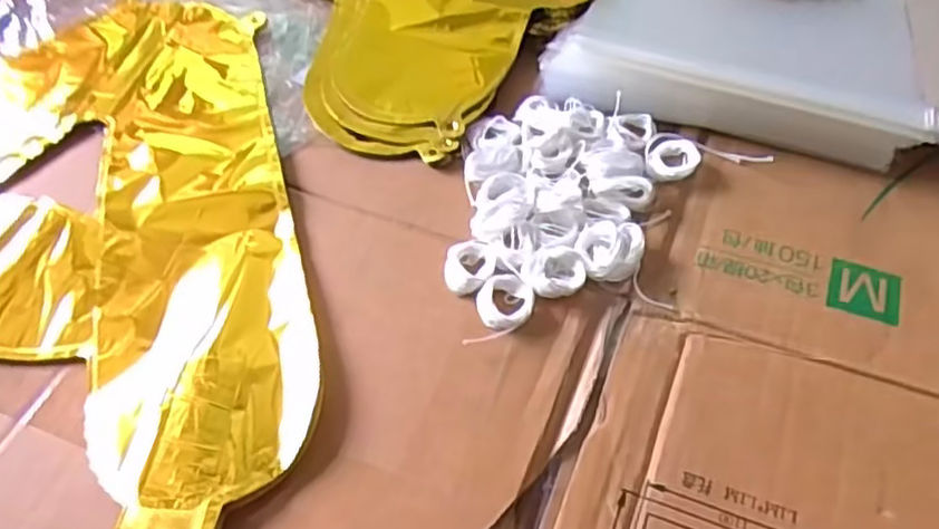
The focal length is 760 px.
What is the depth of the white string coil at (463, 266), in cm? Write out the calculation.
Opposite edges: (470, 239), (470, 294)
Actual span ≈ 2.8 cm
Span in the image = 294 - 239 = 55 px
Depth = focal length · actual span / span in the image = 760 · 2.8 / 55 = 38.7 cm
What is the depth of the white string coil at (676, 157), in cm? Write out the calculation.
Opposite edges: (644, 157), (701, 157)
Actual span ≈ 3.2 cm
Span in the image = 701 - 644 = 57 px
Depth = focal length · actual span / span in the image = 760 · 3.2 / 57 = 42.7 cm
